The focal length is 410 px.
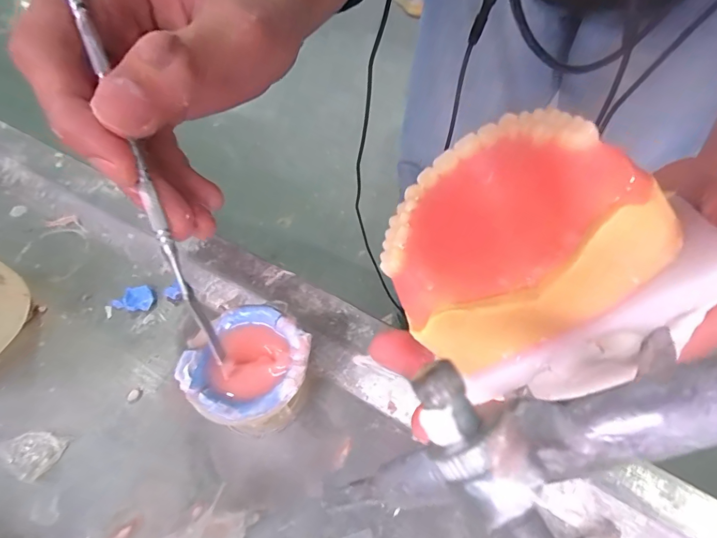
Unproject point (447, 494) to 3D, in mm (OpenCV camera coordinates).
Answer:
(34, 87, 155)

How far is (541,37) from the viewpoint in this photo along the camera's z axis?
49.0 centimetres

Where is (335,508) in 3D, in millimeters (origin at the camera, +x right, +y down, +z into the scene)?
(-9, 91, 154)

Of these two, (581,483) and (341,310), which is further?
(341,310)

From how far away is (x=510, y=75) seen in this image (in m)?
0.508

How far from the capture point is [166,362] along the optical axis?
0.621 feet

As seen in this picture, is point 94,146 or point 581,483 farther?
point 581,483

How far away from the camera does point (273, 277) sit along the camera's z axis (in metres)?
0.206

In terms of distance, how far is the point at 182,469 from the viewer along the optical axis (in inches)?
6.44

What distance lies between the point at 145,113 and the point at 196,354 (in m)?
0.085

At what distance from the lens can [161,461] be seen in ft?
0.542

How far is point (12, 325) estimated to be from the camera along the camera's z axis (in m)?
0.189

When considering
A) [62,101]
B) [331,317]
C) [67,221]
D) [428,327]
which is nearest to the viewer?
[428,327]

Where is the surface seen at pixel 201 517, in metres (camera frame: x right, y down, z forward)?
(-0.059, 0.094, 0.152)

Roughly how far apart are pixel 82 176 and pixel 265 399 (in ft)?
0.647

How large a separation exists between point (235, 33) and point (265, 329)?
10.9 centimetres

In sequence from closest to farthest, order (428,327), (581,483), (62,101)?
(428,327), (62,101), (581,483)

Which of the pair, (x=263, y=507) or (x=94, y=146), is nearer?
(x=94, y=146)

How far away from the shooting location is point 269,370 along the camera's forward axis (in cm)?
15.3

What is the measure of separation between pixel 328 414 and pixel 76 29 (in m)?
0.164

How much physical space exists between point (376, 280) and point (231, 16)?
99.0 cm

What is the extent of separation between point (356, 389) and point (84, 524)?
0.376 ft

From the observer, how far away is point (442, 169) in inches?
5.10
